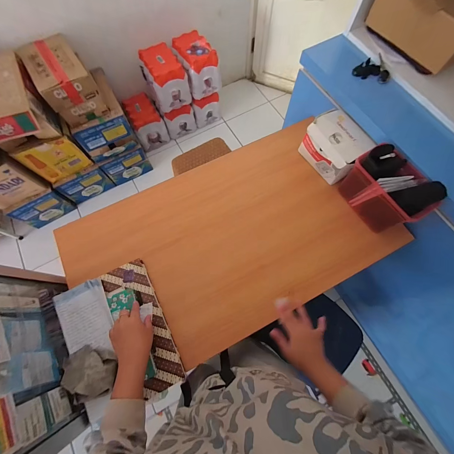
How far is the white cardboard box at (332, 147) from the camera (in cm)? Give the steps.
Endpoints: (311, 166), (355, 122)
True span: about 18.1 cm
Span in pixels = sqrt((355 - 311)^2 + (166 - 122)^2) = 62 px
Focal length: about 230 px
Depth = focal length * true span / span in pixels = 230 * 18.1 / 62 = 67.1 cm
